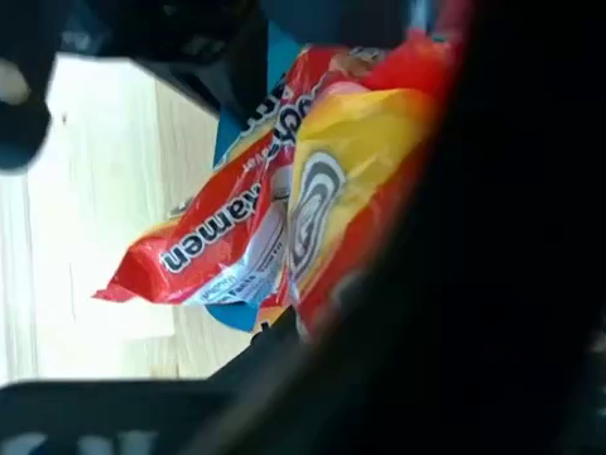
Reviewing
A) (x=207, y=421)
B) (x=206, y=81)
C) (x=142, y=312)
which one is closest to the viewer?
(x=207, y=421)

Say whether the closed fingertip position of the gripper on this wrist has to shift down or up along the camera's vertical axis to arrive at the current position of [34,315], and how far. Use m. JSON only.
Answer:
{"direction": "down", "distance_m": 0.034}

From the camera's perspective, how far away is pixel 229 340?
23.0 cm

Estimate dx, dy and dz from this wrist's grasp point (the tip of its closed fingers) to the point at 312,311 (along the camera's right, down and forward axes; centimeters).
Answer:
(-1.3, -0.3, -3.0)

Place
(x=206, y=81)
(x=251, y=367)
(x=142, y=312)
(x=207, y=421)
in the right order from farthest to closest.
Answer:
(x=142, y=312) → (x=206, y=81) → (x=251, y=367) → (x=207, y=421)

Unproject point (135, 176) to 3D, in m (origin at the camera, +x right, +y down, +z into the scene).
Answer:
(-0.097, -0.030, 0.243)

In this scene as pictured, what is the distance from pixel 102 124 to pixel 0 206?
0.08 meters

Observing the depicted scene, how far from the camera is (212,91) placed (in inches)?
5.87

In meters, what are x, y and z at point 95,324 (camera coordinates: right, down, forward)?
(-0.122, 0.057, 0.245)

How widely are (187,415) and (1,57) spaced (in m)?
0.08

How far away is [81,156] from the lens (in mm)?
250

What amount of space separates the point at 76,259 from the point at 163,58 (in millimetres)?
164

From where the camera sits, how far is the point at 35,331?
0.25 metres

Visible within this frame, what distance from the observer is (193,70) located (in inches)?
5.36

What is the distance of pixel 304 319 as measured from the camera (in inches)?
3.04

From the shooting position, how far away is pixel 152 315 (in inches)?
9.38

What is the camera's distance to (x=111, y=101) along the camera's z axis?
0.813 ft

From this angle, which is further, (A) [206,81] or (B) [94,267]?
(B) [94,267]

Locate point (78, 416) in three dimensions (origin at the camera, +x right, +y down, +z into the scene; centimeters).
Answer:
(-2.0, 1.7, 3.7)

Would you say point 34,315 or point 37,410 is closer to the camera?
point 37,410

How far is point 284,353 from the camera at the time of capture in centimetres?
6.6

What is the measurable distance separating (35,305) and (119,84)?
0.14 metres

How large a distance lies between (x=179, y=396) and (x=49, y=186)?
10.35 inches

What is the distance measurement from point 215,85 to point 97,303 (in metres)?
0.16

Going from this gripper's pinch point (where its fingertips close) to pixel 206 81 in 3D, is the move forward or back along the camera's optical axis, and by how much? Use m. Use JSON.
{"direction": "forward", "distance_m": 0.034}

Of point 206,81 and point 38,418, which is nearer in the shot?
point 38,418

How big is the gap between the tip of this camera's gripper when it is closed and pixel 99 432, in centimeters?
7.8
